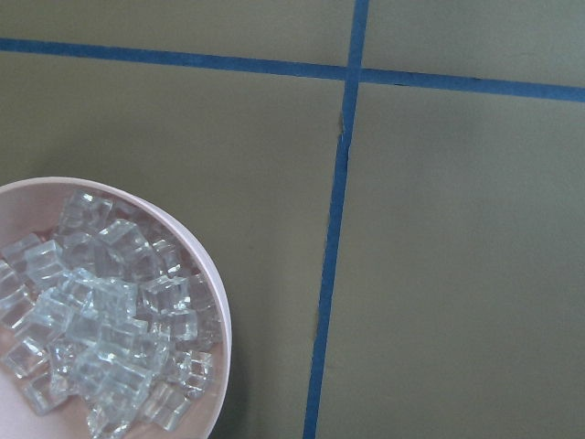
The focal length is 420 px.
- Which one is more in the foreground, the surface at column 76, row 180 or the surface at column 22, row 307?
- The surface at column 76, row 180.
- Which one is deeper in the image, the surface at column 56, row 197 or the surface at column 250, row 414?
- The surface at column 250, row 414.
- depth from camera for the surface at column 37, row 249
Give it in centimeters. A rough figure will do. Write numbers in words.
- Twenty-nine centimetres.
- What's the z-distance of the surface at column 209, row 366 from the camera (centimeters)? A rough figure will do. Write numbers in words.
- Thirty centimetres.
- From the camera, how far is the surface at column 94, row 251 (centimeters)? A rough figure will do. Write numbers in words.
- Twenty-nine centimetres.
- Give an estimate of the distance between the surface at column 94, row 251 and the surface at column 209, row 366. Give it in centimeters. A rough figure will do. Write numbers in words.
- Eleven centimetres.
